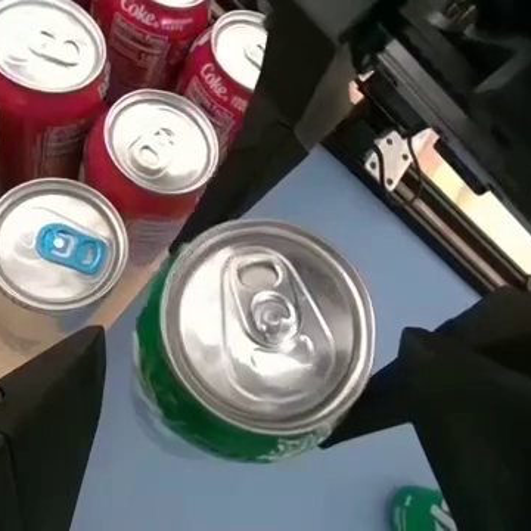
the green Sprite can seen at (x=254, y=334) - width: 5.5 cm
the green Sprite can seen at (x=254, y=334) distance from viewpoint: 11.6 cm
